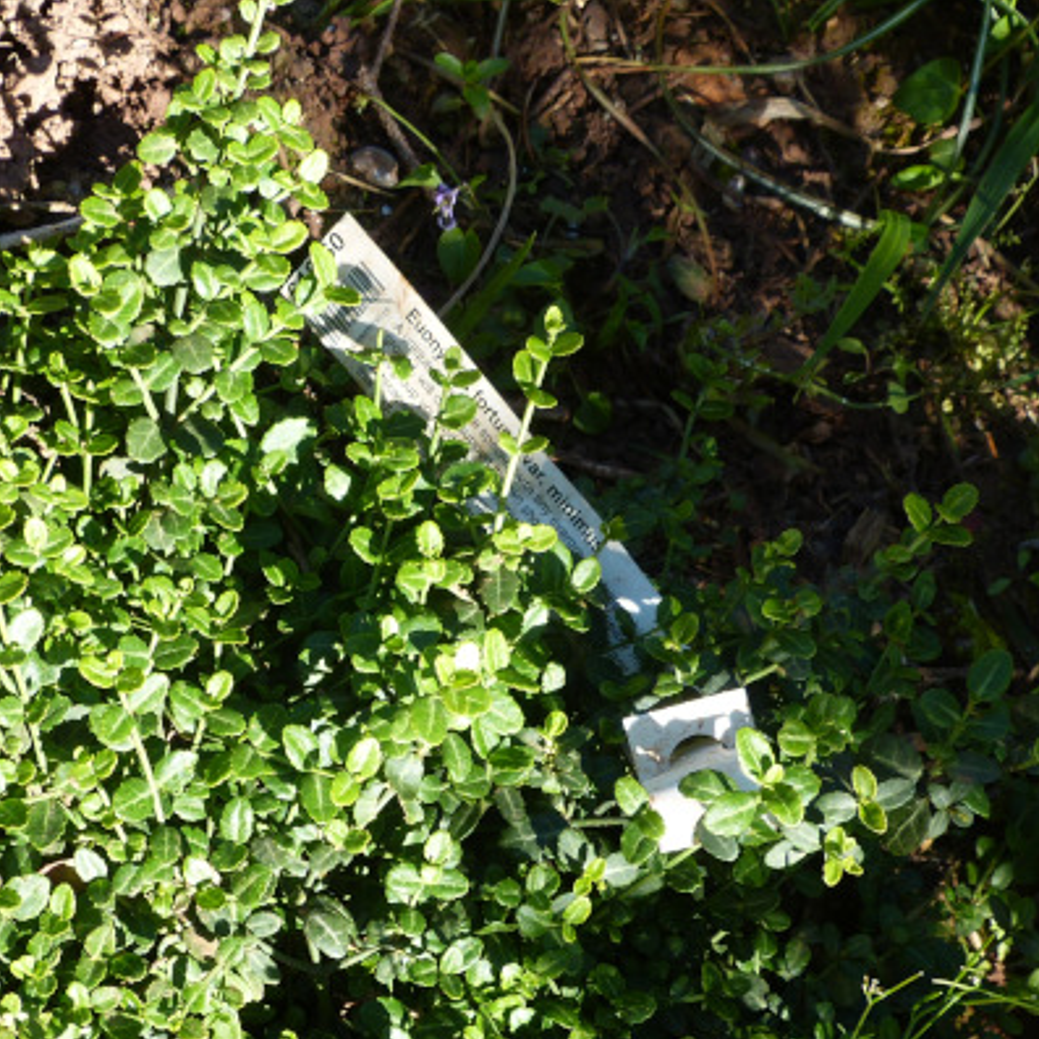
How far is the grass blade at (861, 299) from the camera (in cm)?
85.0
